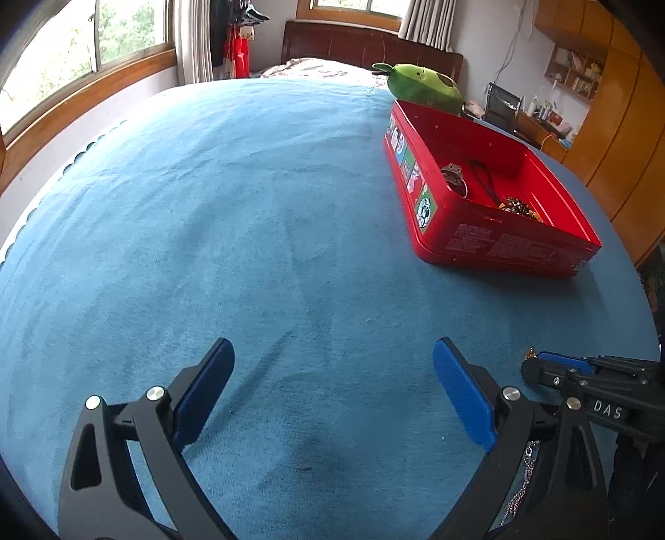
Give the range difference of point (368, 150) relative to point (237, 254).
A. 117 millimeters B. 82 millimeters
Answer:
A
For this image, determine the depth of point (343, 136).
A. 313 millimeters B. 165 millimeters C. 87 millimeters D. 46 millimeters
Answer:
A
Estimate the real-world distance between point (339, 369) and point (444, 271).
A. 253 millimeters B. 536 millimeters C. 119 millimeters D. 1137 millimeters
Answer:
C
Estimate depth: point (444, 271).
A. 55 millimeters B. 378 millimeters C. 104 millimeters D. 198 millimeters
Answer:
D
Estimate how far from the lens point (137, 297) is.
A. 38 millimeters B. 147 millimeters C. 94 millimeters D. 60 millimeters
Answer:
B
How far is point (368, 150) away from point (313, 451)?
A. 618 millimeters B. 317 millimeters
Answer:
B
